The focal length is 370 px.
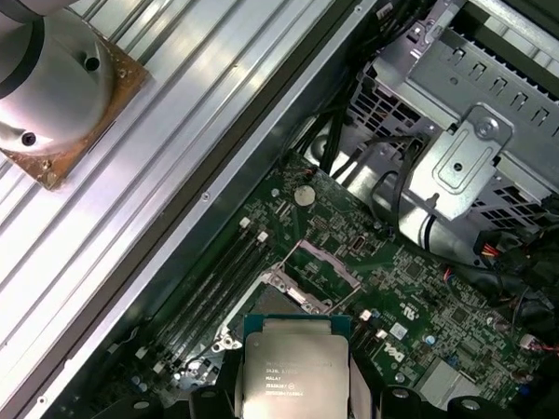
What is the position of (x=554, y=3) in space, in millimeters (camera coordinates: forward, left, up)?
(215, -159, 119)

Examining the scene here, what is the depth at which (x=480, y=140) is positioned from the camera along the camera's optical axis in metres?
0.271

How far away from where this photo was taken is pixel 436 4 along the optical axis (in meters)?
0.241

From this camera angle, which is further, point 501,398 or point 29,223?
point 29,223

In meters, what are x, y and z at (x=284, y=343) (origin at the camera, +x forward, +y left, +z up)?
(0.146, -0.002, -0.053)

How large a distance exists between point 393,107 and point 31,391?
0.304 metres

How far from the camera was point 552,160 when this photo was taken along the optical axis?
26.9cm

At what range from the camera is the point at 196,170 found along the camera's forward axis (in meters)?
0.200

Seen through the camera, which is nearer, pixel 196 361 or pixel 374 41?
pixel 374 41

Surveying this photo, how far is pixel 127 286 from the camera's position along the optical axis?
0.194 meters

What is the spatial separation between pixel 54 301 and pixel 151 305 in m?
0.115

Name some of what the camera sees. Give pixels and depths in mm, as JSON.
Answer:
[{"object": "cpu cover", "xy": [324, 264], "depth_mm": 344}]

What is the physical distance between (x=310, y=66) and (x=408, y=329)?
252 millimetres

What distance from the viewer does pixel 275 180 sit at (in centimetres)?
35.3

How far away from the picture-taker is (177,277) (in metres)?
0.337

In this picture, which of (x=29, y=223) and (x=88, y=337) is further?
(x=29, y=223)

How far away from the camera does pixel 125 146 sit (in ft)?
1.234

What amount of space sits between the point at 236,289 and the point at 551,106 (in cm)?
29.1
